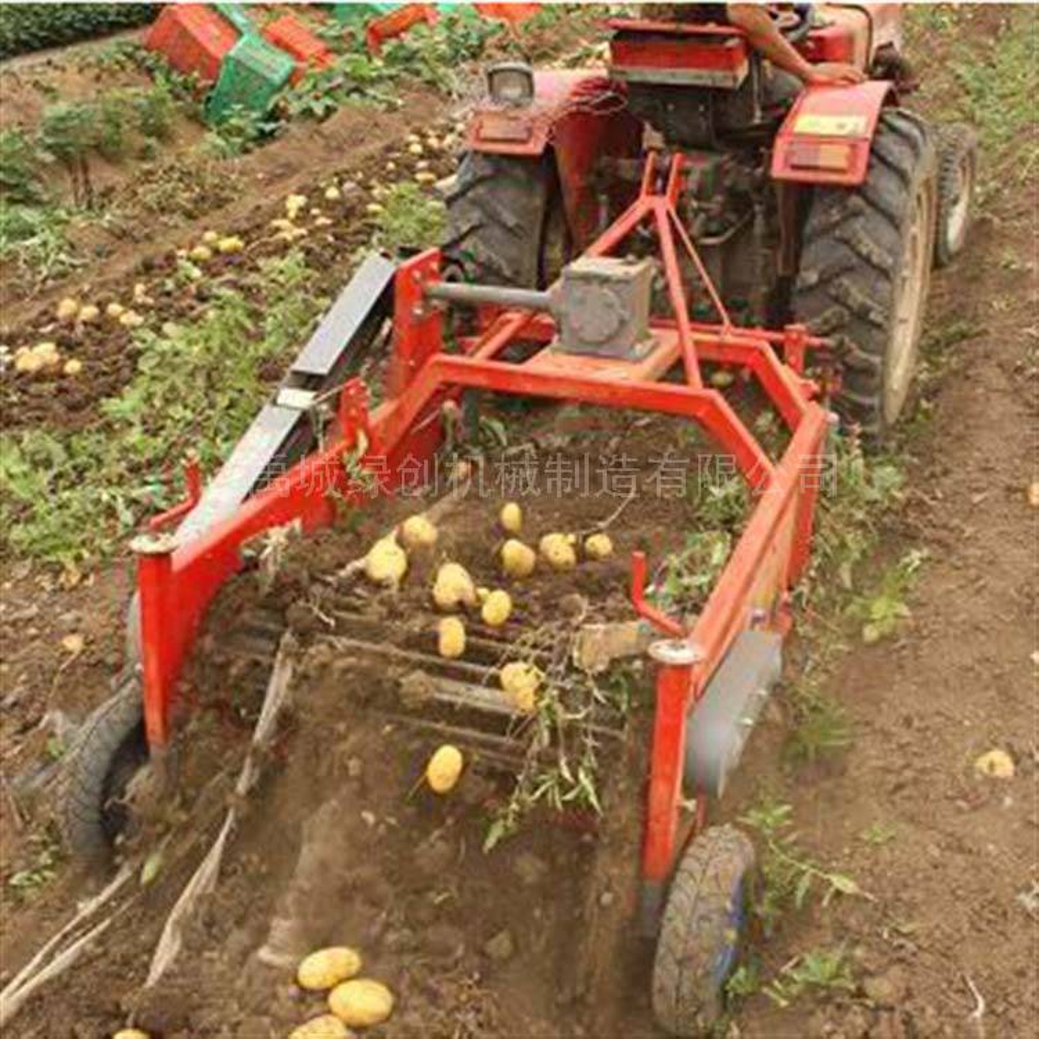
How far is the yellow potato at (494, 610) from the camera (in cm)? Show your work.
Edges: (496, 589), (496, 627)
True span ≈ 10.0 cm
Apparent span = 627 − 589 = 38 px
Focal length ≈ 1550 px
Distance from the camera = focal length × true span / apparent span = 1550 × 10.0 / 38 = 407.9 cm
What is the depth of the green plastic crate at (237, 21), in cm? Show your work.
Edges: (210, 6), (257, 31)
True span ≈ 41.9 cm
Apparent span = √((257 − 210)² + (31 − 6)²) = 53 px
Distance from the camera = focal length × true span / apparent span = 1550 × 41.9 / 53 = 1225.4 cm
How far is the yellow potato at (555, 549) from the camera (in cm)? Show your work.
Edges: (538, 549), (576, 549)
True span ≈ 11.1 cm
Apparent span = 576 − 538 = 38 px
Distance from the camera = focal length × true span / apparent span = 1550 × 11.1 / 38 = 452.8 cm
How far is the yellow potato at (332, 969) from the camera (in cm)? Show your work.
Edges: (297, 983), (358, 951)
True span ≈ 15.8 cm
Apparent span = √((358 − 297)² + (983 − 951)²) = 69 px
Distance from the camera = focal length × true span / apparent span = 1550 × 15.8 / 69 = 354.9 cm
